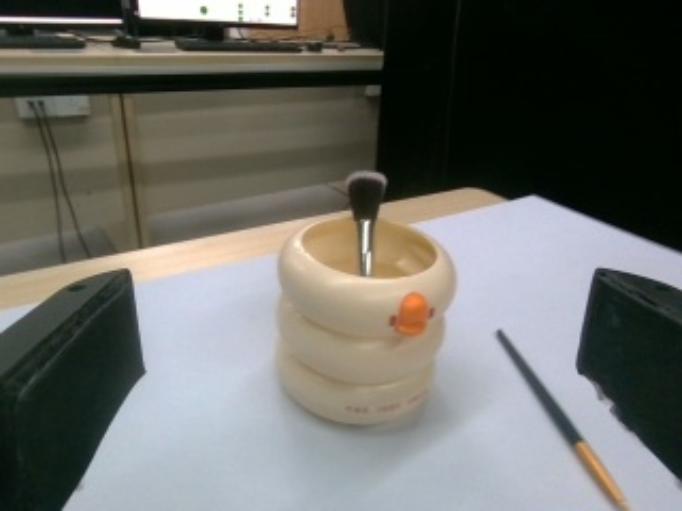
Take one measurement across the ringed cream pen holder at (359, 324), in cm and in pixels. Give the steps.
Real size ≈ 9.0 cm
Opposite edges: (278, 320), (442, 320)
Size in the image = 442 − 278 = 164 px
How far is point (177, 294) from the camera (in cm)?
37.7
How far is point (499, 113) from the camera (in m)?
1.359
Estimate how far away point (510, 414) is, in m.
0.285
